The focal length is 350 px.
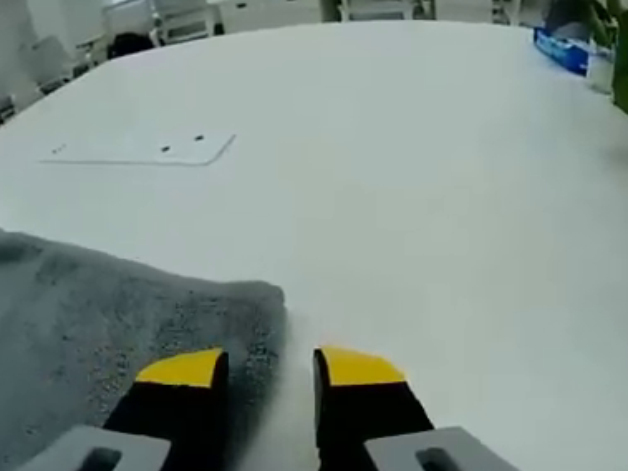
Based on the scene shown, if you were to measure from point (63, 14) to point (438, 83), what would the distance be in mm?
4457

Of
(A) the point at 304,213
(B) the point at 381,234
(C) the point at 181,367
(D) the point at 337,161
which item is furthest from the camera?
(D) the point at 337,161

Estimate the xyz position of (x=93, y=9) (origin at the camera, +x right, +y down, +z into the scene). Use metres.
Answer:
(-2.686, -2.806, 3.065)

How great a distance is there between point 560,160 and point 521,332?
167 millimetres

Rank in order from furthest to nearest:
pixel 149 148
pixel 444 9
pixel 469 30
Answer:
pixel 444 9 > pixel 469 30 > pixel 149 148

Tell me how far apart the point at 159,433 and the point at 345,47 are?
0.57m

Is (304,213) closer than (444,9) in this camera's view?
Yes

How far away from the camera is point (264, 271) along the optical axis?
183 millimetres

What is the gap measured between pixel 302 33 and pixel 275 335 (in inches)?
25.87

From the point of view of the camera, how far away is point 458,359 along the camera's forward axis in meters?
0.13

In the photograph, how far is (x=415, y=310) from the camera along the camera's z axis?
0.15 m

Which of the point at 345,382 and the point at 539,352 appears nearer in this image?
the point at 345,382

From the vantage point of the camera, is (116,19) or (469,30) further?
(116,19)

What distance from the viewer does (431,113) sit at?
0.972ft

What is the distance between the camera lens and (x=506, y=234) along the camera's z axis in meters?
0.18

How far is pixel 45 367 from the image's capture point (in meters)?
0.14

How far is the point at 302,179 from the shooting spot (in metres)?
0.24

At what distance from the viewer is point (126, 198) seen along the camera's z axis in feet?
0.82

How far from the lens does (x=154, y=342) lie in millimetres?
146

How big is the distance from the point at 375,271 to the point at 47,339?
186 millimetres

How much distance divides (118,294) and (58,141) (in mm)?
367

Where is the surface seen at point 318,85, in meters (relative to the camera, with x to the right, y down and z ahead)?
(0.009, -0.171, 0.379)

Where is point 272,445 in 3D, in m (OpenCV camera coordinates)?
(-0.012, 0.080, 0.116)
